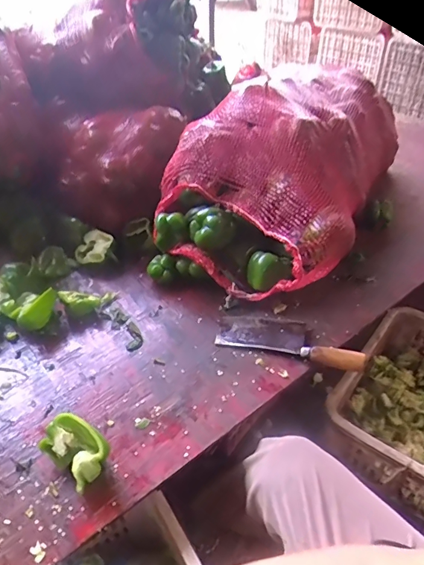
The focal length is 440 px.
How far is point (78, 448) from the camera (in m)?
0.561
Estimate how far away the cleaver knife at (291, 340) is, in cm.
76.3
